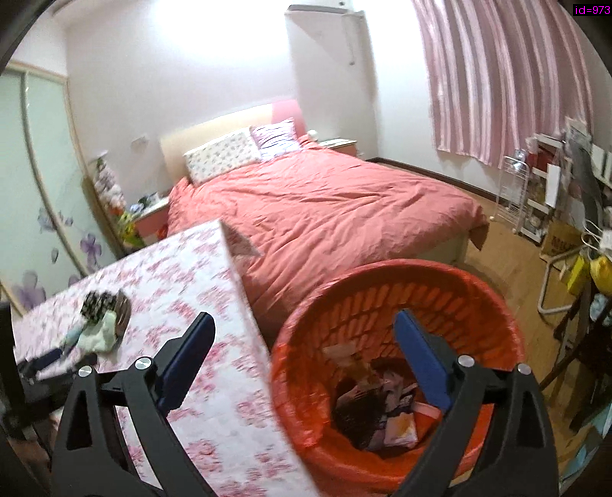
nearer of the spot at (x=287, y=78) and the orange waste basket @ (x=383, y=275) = orange waste basket @ (x=383, y=275)
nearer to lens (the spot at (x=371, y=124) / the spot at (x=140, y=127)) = spot at (x=140, y=127)
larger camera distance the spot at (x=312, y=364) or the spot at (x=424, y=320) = spot at (x=424, y=320)
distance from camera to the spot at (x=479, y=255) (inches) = 46.7
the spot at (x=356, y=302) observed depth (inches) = 12.4
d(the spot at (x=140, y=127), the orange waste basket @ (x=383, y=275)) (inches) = 95.8
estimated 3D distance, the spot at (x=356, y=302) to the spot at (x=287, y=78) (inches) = 100.7
